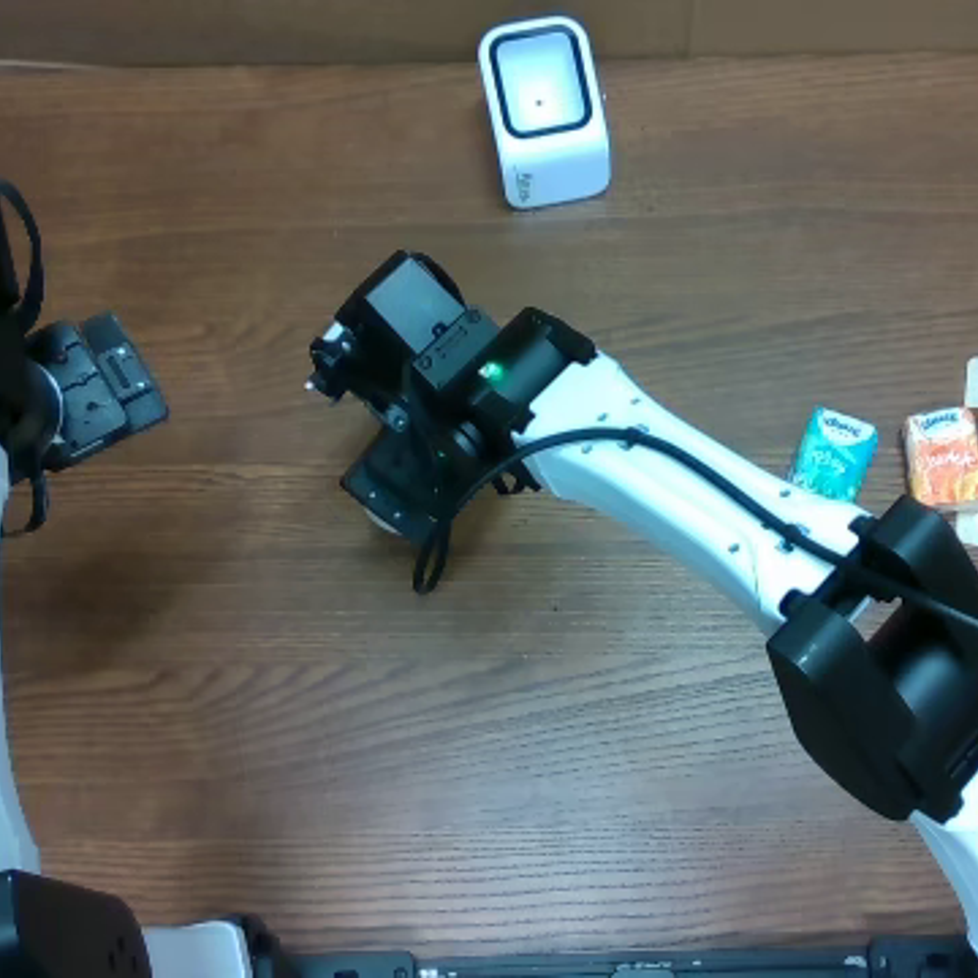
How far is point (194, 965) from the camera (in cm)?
61.7
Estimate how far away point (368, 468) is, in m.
0.794
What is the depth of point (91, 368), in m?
0.661
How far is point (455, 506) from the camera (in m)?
0.790
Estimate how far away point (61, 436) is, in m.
0.645
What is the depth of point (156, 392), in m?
0.687
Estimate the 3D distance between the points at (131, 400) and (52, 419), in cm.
7.3
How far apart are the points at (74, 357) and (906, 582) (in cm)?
44.2
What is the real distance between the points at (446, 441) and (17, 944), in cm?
32.5
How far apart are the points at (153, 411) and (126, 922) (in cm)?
30.4
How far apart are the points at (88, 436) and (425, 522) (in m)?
0.225
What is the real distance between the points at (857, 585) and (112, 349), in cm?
42.3
